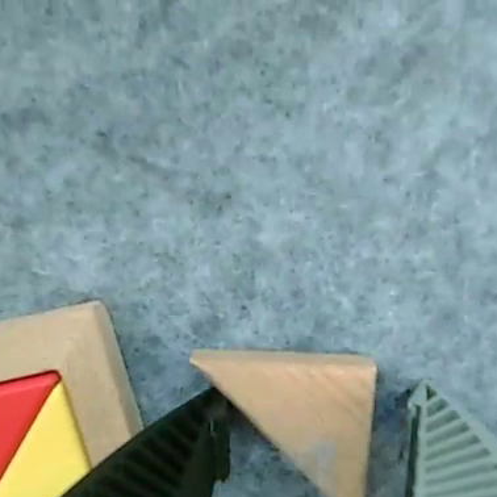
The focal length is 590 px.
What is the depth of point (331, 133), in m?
0.11
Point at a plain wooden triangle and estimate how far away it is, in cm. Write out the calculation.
Position in the image: (308, 406)
Edge pixels: (272, 442), (358, 355)
Size in the image = √((358 − 272)² + (442 − 355)²) = 122 px
True size ≈ 2.3 cm
Depth = focal length × true size / size in the image = 590 × 2.3 / 122 = 11.1 cm
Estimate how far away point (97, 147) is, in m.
0.11
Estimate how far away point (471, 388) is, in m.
0.12
